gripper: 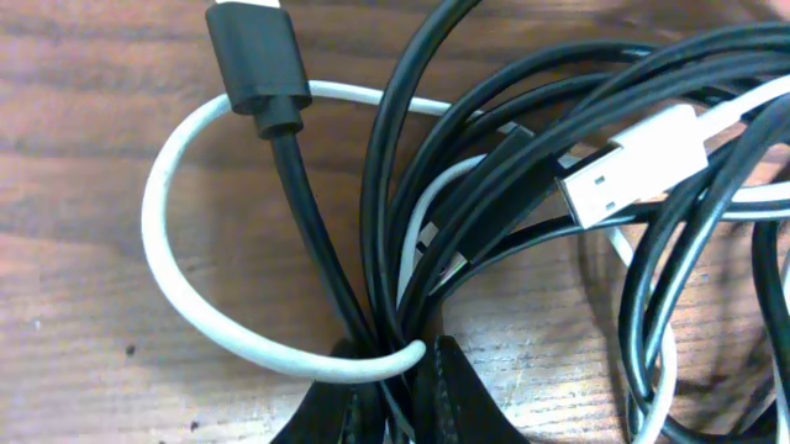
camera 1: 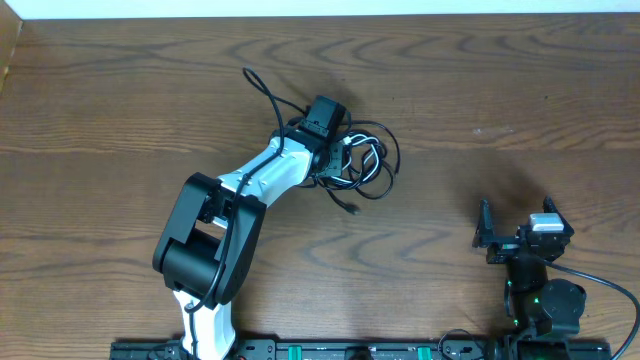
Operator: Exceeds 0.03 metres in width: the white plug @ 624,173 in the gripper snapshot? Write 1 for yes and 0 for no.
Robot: 0
